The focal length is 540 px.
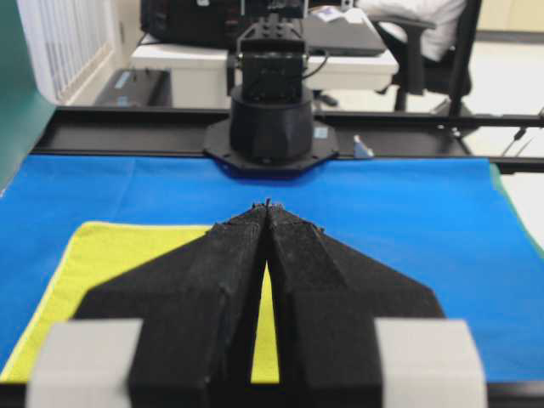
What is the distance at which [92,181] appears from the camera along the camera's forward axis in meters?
0.770

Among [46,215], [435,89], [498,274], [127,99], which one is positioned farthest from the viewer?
[435,89]

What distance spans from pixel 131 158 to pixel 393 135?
1.363 ft

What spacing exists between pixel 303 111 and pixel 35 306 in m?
0.666

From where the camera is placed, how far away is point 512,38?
363.6 cm

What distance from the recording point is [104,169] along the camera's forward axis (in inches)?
31.13

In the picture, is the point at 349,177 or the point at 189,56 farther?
the point at 189,56

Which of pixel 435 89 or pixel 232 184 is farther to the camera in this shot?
pixel 435 89

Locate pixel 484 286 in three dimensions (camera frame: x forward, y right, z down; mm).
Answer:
(97, 40, 15)

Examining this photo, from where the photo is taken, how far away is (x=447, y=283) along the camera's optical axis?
0.361ft

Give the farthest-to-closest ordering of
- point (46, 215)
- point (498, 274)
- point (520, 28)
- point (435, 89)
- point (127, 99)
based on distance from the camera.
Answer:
point (520, 28) → point (435, 89) → point (127, 99) → point (46, 215) → point (498, 274)

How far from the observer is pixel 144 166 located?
79.8cm

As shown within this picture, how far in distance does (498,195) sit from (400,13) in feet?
3.790

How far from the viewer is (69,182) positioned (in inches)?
30.27

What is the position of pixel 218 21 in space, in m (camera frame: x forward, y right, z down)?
(1.371, -0.112, -0.454)

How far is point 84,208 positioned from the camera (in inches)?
27.85

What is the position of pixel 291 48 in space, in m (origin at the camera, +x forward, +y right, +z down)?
(0.700, 0.038, -0.197)

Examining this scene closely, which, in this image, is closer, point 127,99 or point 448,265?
point 448,265

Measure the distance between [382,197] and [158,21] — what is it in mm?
928

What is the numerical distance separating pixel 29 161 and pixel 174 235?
314mm

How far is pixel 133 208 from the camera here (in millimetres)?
706

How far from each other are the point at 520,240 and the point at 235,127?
397 millimetres

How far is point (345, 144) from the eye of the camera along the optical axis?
842 millimetres
